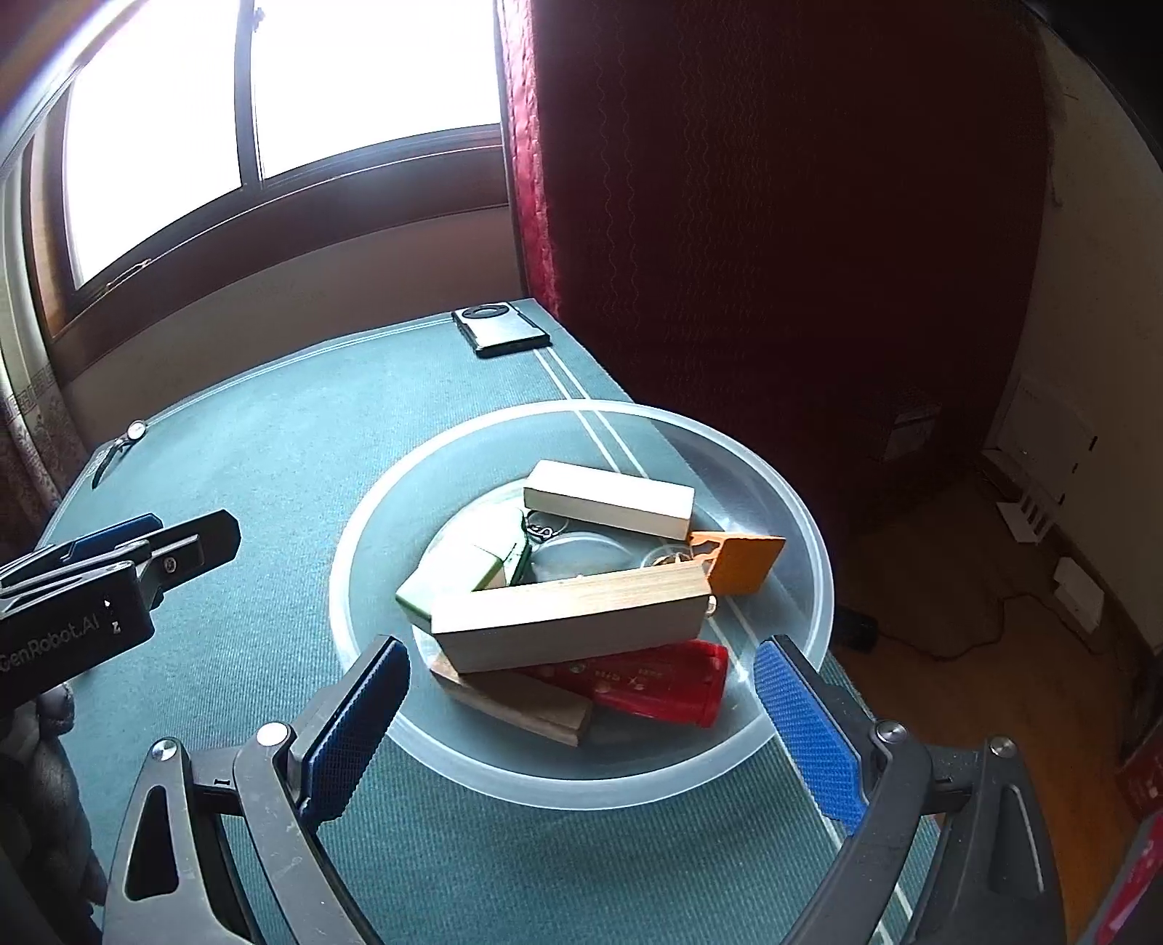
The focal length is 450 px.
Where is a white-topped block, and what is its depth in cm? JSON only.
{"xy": [608, 499], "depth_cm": 23.1}
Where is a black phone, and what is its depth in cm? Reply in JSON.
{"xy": [502, 331], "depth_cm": 43.9}
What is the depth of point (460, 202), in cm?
56.6
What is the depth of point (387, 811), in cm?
13.1
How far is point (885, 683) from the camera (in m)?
0.80
